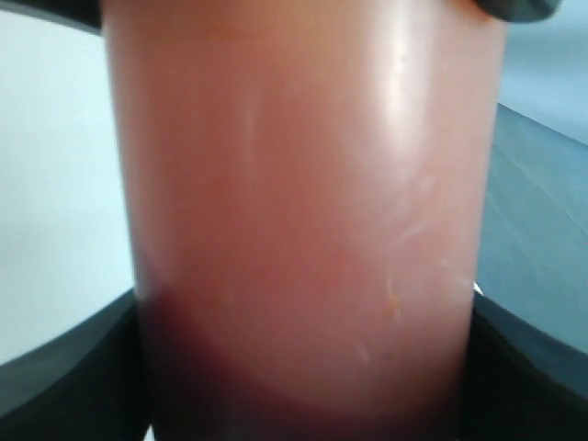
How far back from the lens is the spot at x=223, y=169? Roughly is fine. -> Looks like 80 mm.
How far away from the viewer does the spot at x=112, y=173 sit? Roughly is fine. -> Approximately 343 mm.
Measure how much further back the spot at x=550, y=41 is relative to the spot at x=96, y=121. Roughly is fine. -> Approximately 394 mm.
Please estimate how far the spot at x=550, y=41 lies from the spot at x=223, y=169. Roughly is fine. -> I get 849 mm.
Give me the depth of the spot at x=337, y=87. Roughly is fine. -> Around 74 mm.
